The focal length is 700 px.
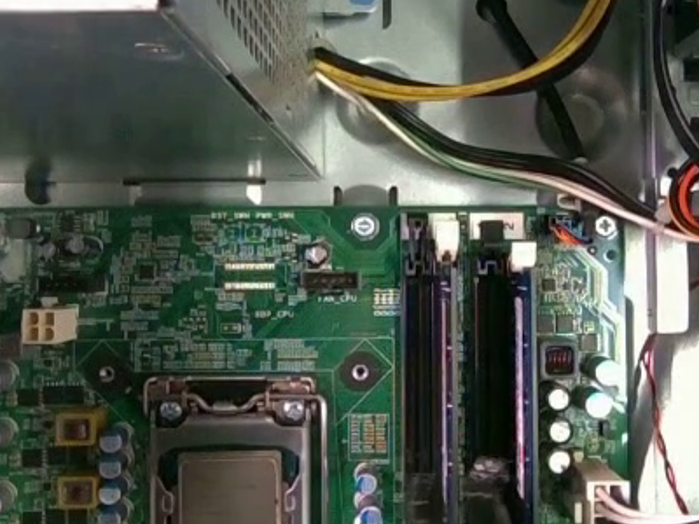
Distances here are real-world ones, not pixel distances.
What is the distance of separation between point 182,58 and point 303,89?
90 millimetres

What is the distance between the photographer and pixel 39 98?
0.356 feet

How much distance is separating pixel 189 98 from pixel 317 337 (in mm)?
115

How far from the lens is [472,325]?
7.82 inches

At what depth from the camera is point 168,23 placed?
0.239 ft

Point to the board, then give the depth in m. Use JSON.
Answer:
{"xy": [240, 294], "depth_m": 0.211}

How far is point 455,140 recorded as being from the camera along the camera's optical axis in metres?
0.216

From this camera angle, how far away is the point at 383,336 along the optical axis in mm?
208

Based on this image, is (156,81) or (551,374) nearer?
(156,81)

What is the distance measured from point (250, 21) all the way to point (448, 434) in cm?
13.5

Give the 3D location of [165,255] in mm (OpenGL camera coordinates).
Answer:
(-55, 2, -213)

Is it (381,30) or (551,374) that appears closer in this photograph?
(551,374)

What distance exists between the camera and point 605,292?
0.671ft

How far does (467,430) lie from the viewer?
0.655ft

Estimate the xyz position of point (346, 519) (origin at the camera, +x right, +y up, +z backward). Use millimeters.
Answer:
(0, -76, -209)

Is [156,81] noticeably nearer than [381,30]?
Yes

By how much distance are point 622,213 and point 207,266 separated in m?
0.123

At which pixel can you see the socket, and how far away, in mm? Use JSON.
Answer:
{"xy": [233, 498], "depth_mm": 205}

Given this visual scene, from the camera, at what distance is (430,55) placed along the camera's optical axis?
0.715ft
